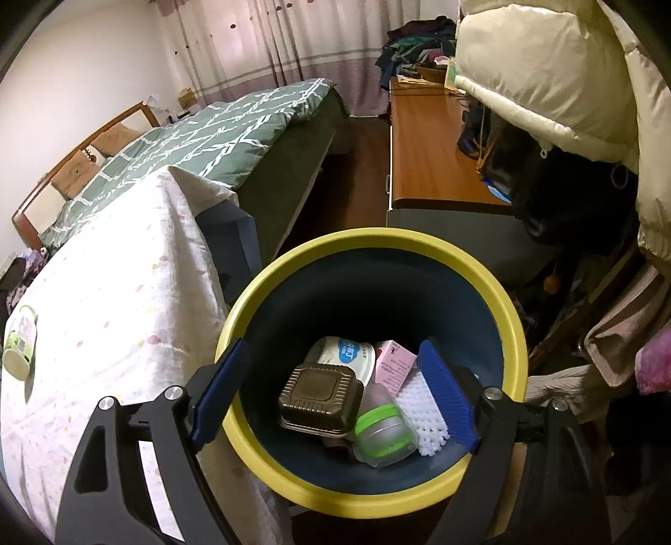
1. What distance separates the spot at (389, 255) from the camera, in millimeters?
The camera is 242 millimeters from the spot at (389, 255).
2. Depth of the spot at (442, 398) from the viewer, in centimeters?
Approximately 8.5 centimeters.
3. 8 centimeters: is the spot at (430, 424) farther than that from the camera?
Yes
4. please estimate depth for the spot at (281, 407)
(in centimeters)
Maybe 19.1 centimeters.
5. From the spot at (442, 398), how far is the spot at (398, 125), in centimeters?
My estimate is 85.5 centimeters.
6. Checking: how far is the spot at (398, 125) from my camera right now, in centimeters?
Close to 72.7 centimeters.
